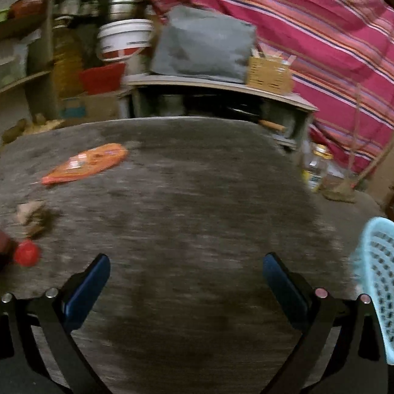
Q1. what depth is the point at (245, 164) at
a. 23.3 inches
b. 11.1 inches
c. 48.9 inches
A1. b

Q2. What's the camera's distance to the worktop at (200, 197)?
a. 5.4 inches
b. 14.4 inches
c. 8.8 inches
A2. c

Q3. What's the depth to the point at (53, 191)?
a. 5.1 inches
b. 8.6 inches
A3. b

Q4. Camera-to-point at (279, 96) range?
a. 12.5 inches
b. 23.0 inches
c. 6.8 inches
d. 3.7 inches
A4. b

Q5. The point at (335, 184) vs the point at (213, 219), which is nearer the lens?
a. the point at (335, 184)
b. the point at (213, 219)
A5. b

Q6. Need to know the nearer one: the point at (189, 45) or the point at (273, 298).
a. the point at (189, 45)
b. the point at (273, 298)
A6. b

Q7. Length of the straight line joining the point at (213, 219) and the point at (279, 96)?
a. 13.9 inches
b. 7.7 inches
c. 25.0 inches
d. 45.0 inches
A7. c

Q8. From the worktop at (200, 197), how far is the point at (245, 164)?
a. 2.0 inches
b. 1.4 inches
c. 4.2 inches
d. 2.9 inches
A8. c

